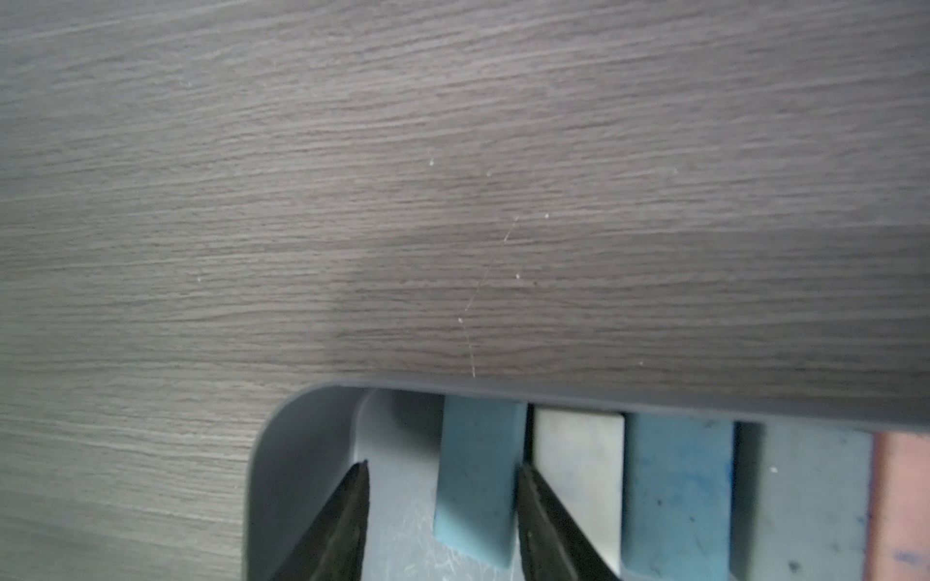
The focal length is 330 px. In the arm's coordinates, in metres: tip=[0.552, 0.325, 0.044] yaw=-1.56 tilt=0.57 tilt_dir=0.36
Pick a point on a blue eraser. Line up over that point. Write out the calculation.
Blue eraser: at (475, 478)
Going straight down, the gripper lands at: (453, 477)
Offset right in the image ≈ 0.006 m
Offset up in the image ≈ 0.001 m
Image right, in the arm's axes = (cos(yaw), sin(yaw)) = (cos(-1.56), sin(-1.56)) = (0.011, -1.000)
Image up, in the arm's axes = (-sin(yaw), cos(yaw)) = (1.000, 0.011)
Move = offset right × image right + offset up × image up = 0.006 × (0.011, -1.000) + 0.001 × (1.000, 0.011) = (0.001, -0.006) m
New position = tip + move = (0.552, 0.325) + (0.001, -0.006) = (0.553, 0.319) m
Distance to move = √(0.001² + (-0.006)²) = 0.006 m
Lined up already (within 0.02 m)? 0.006 < 0.02, so yes
